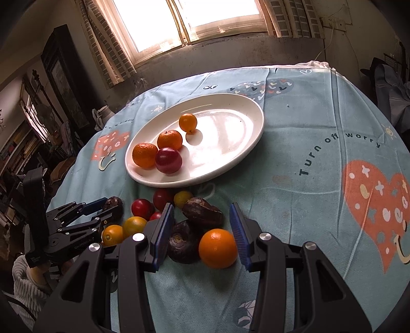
Prompt: How much extra depth does the surface at (88, 150) have over the dark chestnut at pixel (182, 242)?
Response: ~273 millimetres.

Prompt: How much further from the camera does the surface at (160, 210) appear to be than the orange fruit at pixel (217, 248)?
Response: ~72 millimetres.

Prompt: Is the surface at (301, 91) nearer to the point the photo was taken from than the surface at (102, 176)? Write 1 for yes and 0 for no.
Response: 1

Prompt: What distance is there between the dark chestnut at pixel (182, 242) and the orange fruit at pixel (217, 248)?
Response: ~42 millimetres.

